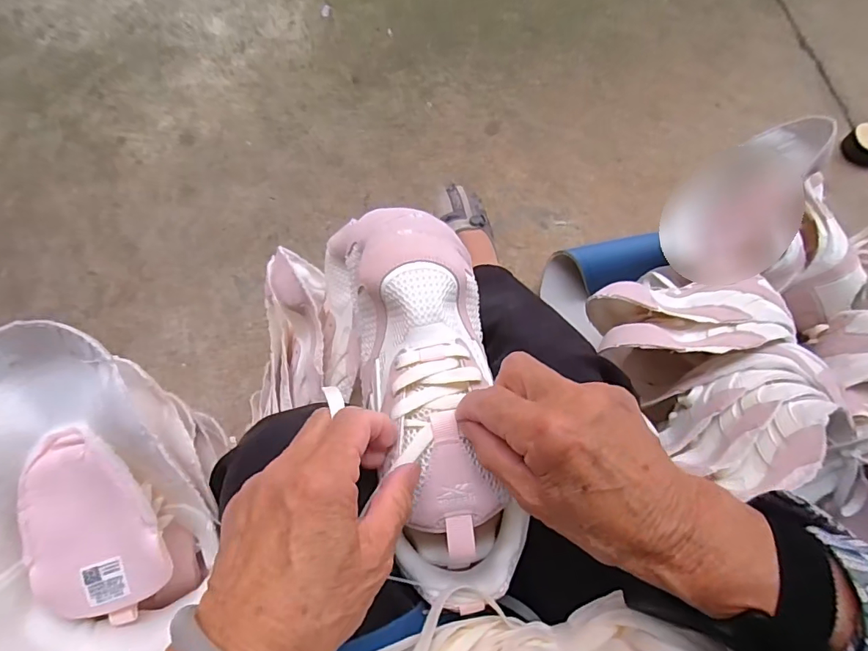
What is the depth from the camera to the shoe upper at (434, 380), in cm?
30.8
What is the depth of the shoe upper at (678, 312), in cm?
47.7
